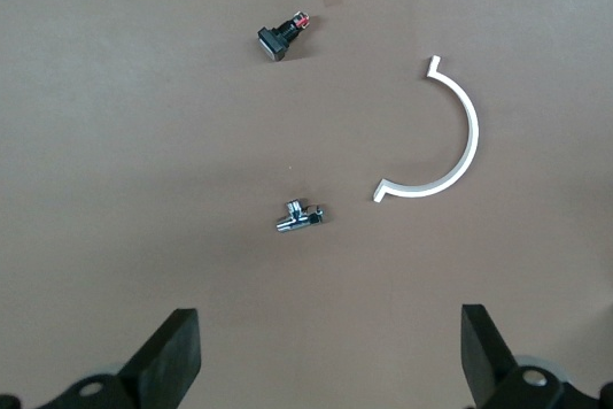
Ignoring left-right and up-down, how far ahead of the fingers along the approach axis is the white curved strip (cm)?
about 39.9cm
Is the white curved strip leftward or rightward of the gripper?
right
